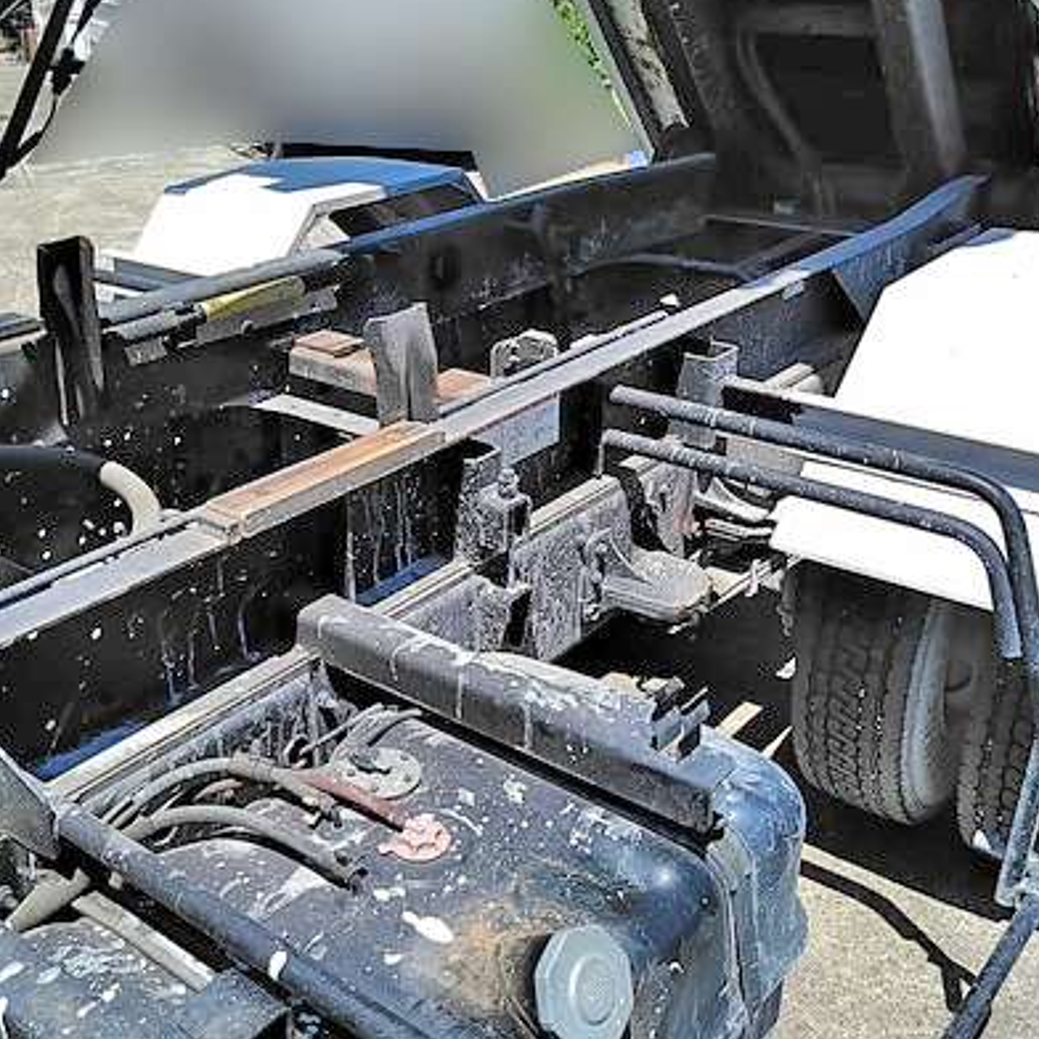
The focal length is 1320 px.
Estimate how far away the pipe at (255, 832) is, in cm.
106.7
